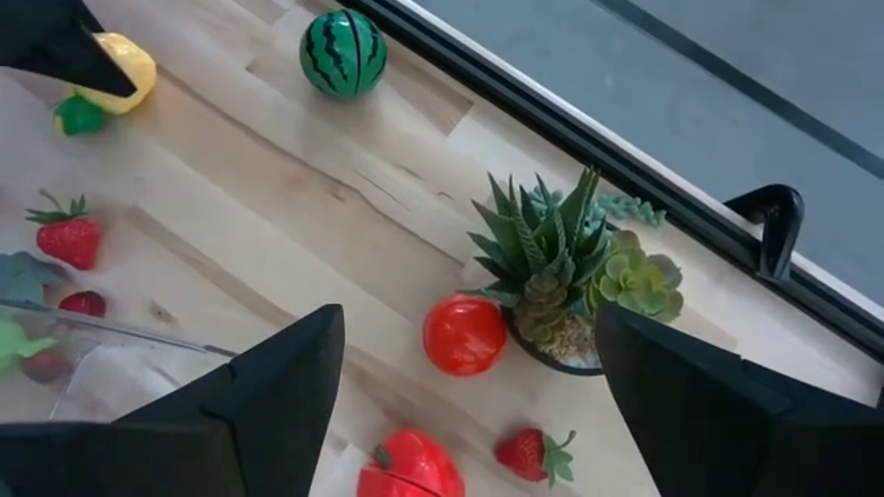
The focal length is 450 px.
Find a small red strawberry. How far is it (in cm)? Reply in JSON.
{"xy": [84, 303], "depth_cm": 28.2}
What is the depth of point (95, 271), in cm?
30.4
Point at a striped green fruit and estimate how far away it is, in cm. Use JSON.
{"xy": [341, 40], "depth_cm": 30.5}
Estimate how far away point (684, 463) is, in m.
0.076
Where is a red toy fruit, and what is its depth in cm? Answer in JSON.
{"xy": [464, 326], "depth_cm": 28.5}
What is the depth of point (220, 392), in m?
0.063
